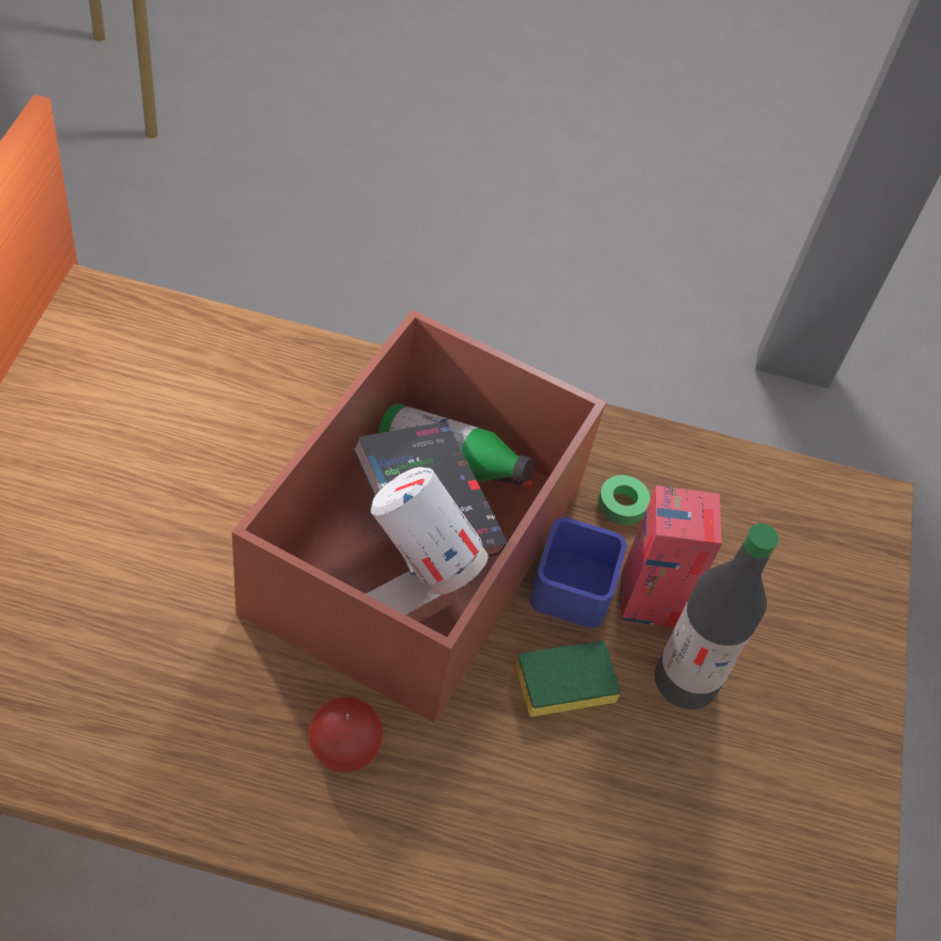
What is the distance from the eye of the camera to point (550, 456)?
163.9 centimetres

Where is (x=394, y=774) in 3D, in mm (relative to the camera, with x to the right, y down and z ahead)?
(-81, 326, 1412)

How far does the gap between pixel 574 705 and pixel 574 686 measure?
21 millimetres

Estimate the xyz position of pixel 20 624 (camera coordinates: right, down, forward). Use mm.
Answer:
(-500, 171, 1465)

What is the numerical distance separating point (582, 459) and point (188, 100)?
197.7cm

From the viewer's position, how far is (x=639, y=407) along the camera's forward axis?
2746mm

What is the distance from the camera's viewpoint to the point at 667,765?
1456 millimetres

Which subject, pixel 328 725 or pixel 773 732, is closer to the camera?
pixel 328 725

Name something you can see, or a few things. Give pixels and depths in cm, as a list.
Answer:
- sponge [567, 677]: 147.5 cm
- jar [430, 531]: 136.0 cm

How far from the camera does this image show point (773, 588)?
1612mm

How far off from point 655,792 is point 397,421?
533 mm

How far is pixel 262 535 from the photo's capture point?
1431mm

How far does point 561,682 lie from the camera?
147.1 cm

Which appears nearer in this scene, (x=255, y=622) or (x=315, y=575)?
(x=315, y=575)

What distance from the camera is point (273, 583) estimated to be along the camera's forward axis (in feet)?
4.609

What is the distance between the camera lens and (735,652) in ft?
4.593

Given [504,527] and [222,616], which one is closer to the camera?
[222,616]

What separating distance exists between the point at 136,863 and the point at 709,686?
3.494 feet
